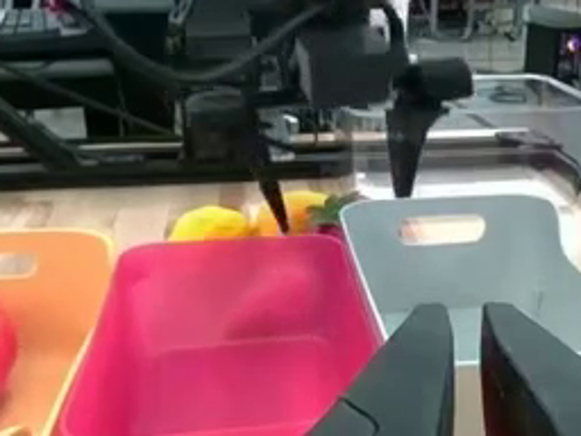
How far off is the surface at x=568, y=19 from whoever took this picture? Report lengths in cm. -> 429.1 cm
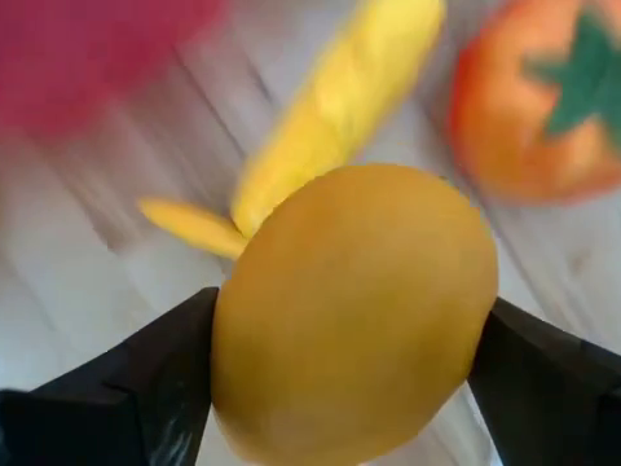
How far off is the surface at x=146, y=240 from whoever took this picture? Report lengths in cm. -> 19.6 cm
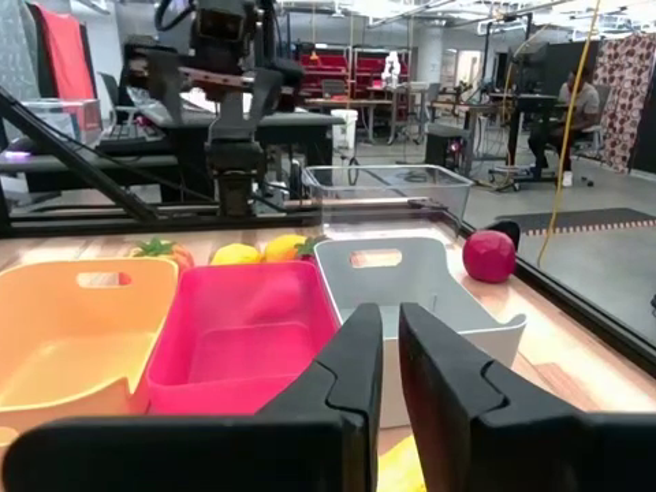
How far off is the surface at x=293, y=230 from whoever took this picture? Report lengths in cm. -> 73.9 cm
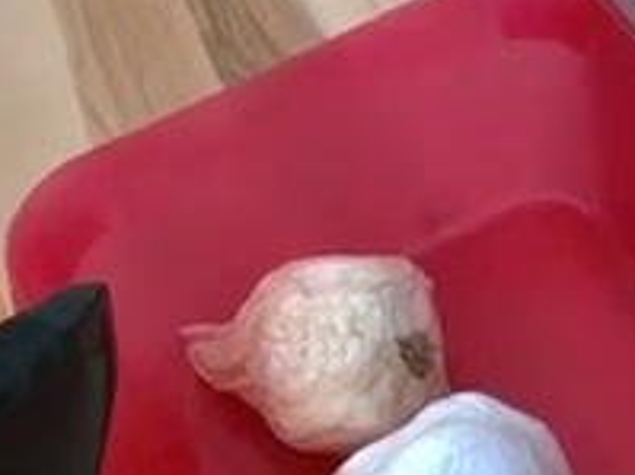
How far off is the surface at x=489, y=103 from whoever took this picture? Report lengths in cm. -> 23.0 cm
